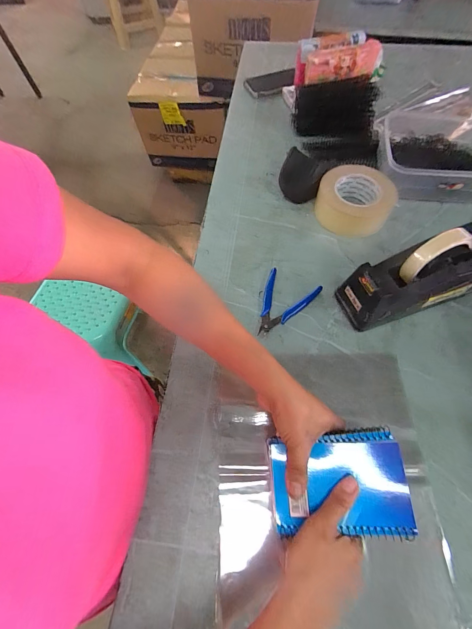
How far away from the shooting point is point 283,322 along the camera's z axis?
0.448 meters

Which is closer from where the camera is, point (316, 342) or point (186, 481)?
point (186, 481)

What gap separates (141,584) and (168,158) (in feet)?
6.040

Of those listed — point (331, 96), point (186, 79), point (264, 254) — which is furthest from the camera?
point (186, 79)

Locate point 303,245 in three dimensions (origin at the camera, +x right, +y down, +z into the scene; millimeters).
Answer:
(123, -125, 523)

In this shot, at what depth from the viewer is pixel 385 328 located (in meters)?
0.442

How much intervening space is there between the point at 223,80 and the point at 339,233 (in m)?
1.234

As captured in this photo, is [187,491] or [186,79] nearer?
[187,491]

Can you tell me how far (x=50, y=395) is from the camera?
0.183 meters

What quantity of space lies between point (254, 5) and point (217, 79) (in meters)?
0.300

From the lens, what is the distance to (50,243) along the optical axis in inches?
7.80

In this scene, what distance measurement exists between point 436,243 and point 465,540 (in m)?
0.351

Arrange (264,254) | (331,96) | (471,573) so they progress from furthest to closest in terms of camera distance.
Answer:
(331,96) → (264,254) → (471,573)

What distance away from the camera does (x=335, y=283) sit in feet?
1.569

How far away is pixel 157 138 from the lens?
157.7 centimetres

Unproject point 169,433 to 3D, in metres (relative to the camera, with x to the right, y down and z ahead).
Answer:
(-0.088, 0.158, 0.383)

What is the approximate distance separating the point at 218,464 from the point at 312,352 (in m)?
0.201

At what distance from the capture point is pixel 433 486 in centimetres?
35.2

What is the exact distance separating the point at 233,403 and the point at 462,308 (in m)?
0.397

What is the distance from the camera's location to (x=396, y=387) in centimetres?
40.7

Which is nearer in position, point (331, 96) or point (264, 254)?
point (264, 254)

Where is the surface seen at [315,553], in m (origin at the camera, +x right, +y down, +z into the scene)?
(0.068, 0.205, 0.248)

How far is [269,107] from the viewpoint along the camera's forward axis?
732 mm
